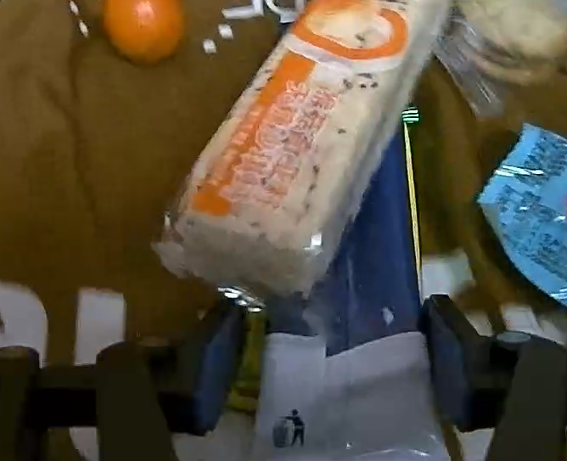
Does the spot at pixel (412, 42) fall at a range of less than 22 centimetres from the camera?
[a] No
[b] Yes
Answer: [b] Yes
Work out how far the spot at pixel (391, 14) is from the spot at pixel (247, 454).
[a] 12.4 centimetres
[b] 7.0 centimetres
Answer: [a] 12.4 centimetres
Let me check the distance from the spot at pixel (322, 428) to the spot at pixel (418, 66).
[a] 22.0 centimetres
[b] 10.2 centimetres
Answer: [b] 10.2 centimetres
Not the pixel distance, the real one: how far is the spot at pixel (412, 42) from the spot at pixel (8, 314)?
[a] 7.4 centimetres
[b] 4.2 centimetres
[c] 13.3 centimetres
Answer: [c] 13.3 centimetres
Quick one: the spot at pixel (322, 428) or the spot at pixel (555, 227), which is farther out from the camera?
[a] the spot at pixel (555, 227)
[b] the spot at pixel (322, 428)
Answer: [a] the spot at pixel (555, 227)
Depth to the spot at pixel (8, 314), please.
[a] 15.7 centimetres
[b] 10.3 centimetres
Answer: [a] 15.7 centimetres
